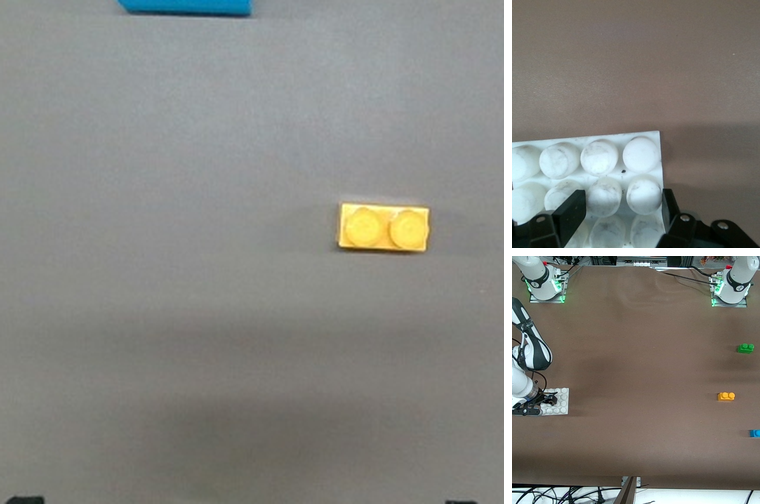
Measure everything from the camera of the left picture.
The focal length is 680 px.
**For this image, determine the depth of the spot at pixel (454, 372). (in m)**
~0.521 m.

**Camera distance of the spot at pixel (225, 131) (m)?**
~0.509 m.

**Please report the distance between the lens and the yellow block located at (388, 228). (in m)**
~0.470 m.

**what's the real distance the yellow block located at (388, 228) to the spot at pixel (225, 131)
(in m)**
~0.143 m.

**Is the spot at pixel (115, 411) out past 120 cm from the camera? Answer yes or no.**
No.

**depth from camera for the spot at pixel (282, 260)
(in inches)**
~20.4 in.

